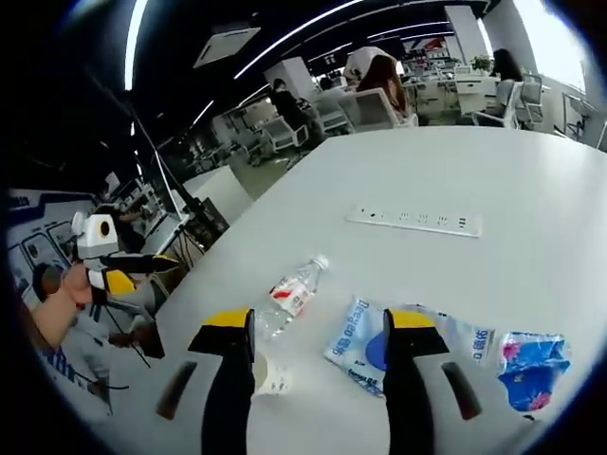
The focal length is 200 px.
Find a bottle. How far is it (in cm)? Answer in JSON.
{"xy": [294, 291], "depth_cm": 30.1}
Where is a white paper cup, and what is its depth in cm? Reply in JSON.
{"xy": [272, 378], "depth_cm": 18.1}
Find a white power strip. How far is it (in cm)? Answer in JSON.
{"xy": [465, 225], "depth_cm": 30.0}
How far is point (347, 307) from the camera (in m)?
0.294
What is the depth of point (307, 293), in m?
0.312
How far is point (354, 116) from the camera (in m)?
1.493
